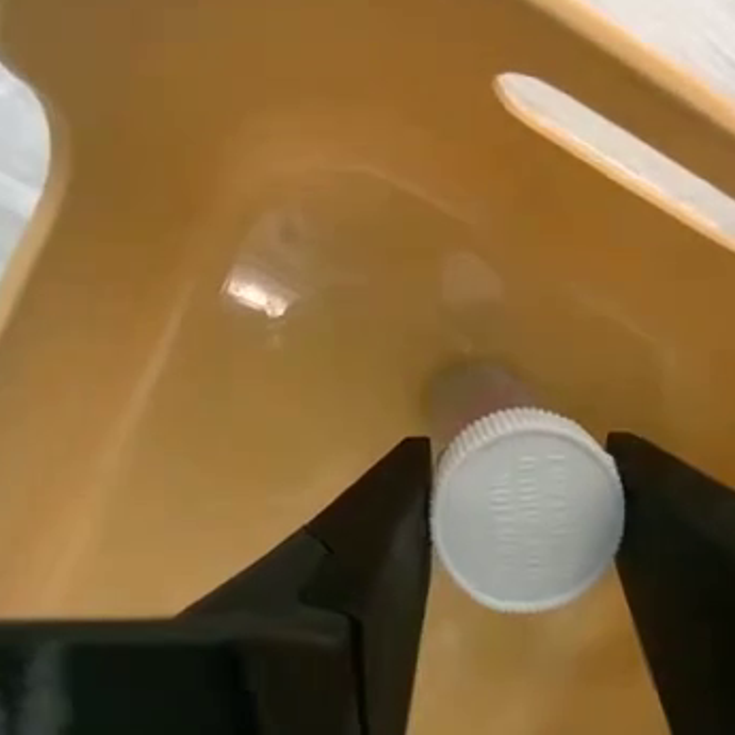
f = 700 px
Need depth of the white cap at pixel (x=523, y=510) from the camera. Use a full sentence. From the viewpoint of this photo, the white cap at pixel (x=523, y=510) is 89 millimeters away.
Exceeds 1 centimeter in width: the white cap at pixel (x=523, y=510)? Yes
